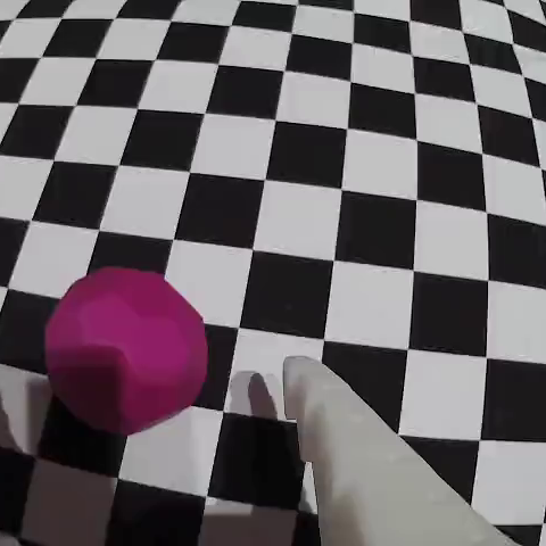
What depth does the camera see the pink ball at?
Relative to the camera, the pink ball sits at a depth of 0.112 meters.
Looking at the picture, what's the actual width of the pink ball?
The pink ball measures 0.032 meters across.
